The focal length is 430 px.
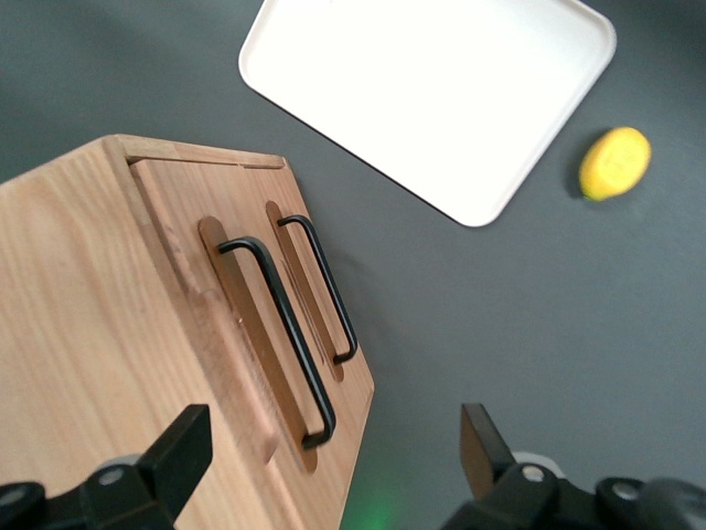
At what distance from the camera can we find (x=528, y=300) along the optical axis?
0.547m

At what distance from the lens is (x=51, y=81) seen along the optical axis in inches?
23.06

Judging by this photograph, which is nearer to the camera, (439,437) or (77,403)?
(77,403)

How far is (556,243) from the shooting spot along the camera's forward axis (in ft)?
1.725

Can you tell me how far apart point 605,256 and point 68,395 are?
1.835 feet

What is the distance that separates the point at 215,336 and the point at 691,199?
0.541 meters

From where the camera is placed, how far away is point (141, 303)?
251mm

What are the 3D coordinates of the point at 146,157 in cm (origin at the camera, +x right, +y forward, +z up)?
(-13.7, 27.4, 7.0)

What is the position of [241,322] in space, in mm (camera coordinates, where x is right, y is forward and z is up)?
(-82, 299, -40)

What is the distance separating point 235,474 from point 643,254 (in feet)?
1.679

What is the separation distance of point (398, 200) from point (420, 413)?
0.999 feet

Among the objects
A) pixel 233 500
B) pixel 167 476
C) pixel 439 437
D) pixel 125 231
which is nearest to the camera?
pixel 167 476

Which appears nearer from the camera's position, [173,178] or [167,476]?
[167,476]

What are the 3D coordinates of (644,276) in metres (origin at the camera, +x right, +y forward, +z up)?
(0.352, 0.517, -0.014)

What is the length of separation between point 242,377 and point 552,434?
0.482 m

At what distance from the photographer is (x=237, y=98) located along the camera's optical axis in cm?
54.9

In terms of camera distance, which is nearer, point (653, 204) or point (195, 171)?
point (195, 171)

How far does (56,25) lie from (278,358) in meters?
0.573

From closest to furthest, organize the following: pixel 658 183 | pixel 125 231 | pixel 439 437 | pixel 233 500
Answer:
pixel 125 231 < pixel 233 500 < pixel 658 183 < pixel 439 437

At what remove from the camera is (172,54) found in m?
0.550

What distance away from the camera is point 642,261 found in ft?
1.686

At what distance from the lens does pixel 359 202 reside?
55.5cm

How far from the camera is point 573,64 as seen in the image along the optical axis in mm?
476
